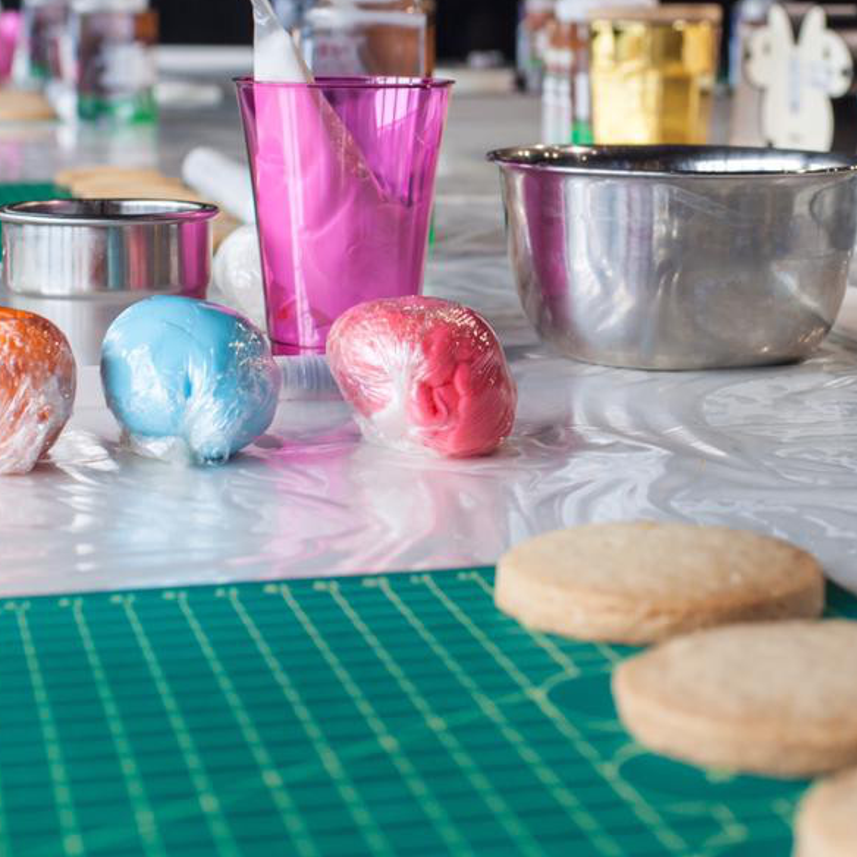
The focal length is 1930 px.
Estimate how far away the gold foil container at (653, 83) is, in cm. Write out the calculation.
Edge pixels: (653, 5), (653, 144)
Real size ≈ 10.0 cm
Size in pixels = 144 - 5 = 139 px
Distance from the camera = focal length × real size / size in pixels = 1930 × 10.0 / 139 = 138.8 cm
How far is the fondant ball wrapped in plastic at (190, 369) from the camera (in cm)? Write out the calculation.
Edge pixels: (101, 381), (280, 383)
Real size ≈ 5.9 cm
Size in pixels = √((280 - 101)² + (383 - 381)²) = 179 px
Distance from the camera = focal length × real size / size in pixels = 1930 × 5.9 / 179 = 63.6 cm
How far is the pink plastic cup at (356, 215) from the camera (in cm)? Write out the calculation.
Edge pixels: (321, 77), (321, 353)
Real size ≈ 10.9 cm
Size in pixels = 353 - 77 = 276 px
Distance from the camera = focal length × real size / size in pixels = 1930 × 10.9 / 276 = 76.2 cm
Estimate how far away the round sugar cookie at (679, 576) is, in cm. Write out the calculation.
Edge pixels: (494, 582), (824, 582)
Real size ≈ 8.0 cm
Size in pixels = 824 - 494 = 330 px
Distance from the camera = focal length × real size / size in pixels = 1930 × 8.0 / 330 = 46.8 cm
